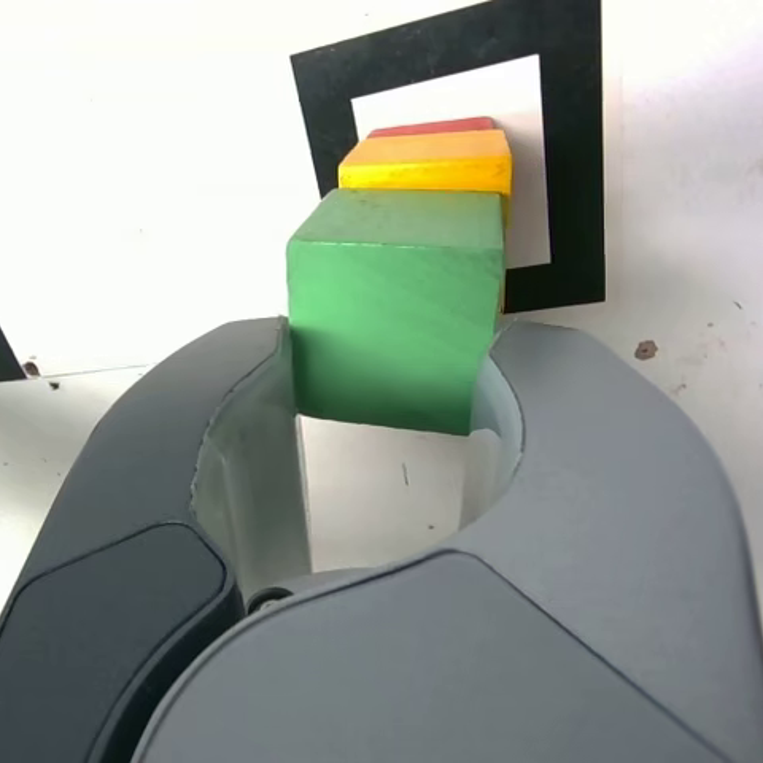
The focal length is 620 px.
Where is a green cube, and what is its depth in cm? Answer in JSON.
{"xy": [396, 271], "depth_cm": 10.5}
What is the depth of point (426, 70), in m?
0.205
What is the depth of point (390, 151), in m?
0.157
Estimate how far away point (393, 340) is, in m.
0.110
